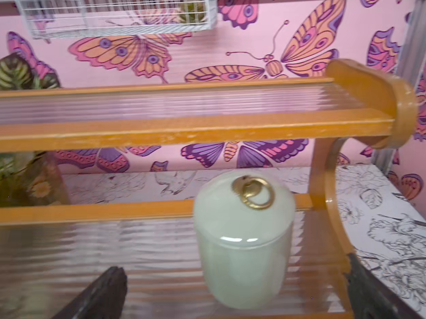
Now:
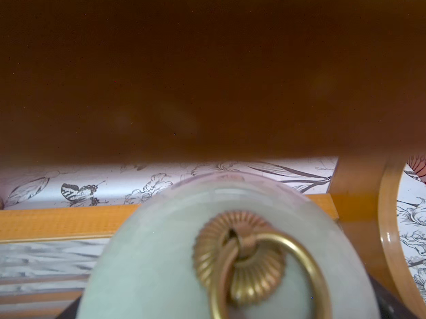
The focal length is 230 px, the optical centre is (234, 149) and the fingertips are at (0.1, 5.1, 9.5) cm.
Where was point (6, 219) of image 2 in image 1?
[106, 208]
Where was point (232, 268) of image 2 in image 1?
[244, 187]
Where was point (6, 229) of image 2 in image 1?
[109, 213]
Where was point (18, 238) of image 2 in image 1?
[115, 217]
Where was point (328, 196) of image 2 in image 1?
[307, 194]
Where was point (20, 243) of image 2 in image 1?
[117, 220]
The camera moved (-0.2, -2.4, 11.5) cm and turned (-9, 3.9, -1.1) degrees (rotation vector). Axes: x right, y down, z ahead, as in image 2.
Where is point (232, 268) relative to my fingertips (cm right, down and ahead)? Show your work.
In image 1: (244, 187)
Lens distortion: small
With the camera's turn undone = (244, 187) rotated by (9, -3.9, 1.1) degrees = (228, 151)
Shift in y = 151 − 268 = -117 px
Pixels from centre = 151 − 149 = 2 px
Depth = (focal length × move down − pixels from centre × move ahead) / shift = (230 × (-2.4) − 2 × 11.5) / (-117) = (-552 − 23) / (-117) = -575 / (-117) = 4.9 cm
Right of the camera = (x − centre x) × depth / focal length = (232 − 234) × 4.9 / 230 = 0.0 cm
Down from the camera = (y − centre y) × depth / focal length = (268 − 149) × 4.9 / 230 = 2.5 cm
From the fingertips = (right, down, depth) − fingertips = (0.0, 2.5, 4.9) − (0.1, 5.1, 9.5) = (-0.1, -2.6, -4.6) cm
Would the fingertips close on that exact spot? no
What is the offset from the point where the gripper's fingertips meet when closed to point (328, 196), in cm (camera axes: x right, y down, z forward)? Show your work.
In image 1: (307, 194)
Lens distortion: small
With the camera's turn undone = (307, 194) rotated by (9, -3.9, 1.1) degrees = (288, 158)
Shift in x = 288 − 328 = -40 px
Pixels from centre = 288 − 234 = 54 px
Depth = (focal length × move right − pixels from centre × move ahead) / shift = (230 × (-0.2) − 54 × 11.5) / (-40) = (-46 − 621) / (-40) = -667 / (-40) = 16.7 cm
Right of the camera ≈ 6.9 cm
Down from the camera ≈ 3.2 cm
From the fingertips = (right, down, depth) − fingertips = (6.9, 3.2, 16.7) − (0.1, 5.1, 9.5) = (6.8, -1.9, 7.2) cm
Would the fingertips close on that exact spot? no
